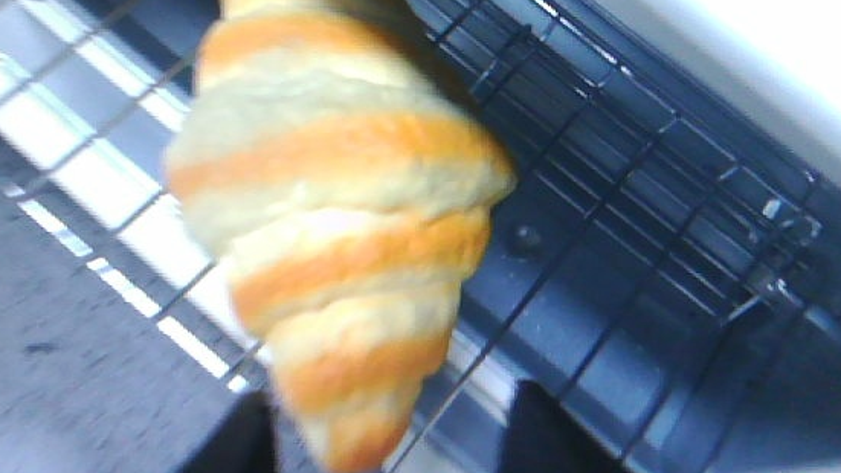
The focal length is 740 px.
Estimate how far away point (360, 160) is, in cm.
16.0
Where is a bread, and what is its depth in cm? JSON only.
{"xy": [335, 170], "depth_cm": 16.0}
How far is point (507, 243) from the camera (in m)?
0.26
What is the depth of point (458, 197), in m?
0.17
